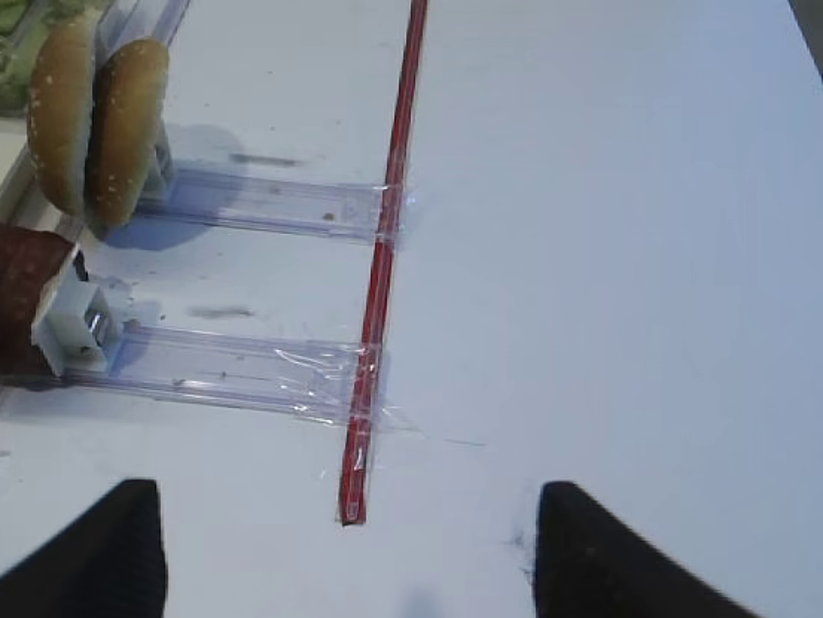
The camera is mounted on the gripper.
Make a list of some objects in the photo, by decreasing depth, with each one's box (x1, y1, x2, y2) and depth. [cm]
- clear plastic strip: [137, 165, 385, 243]; 40.1 cm
- red strip: [339, 0, 427, 526]; 31.7 cm

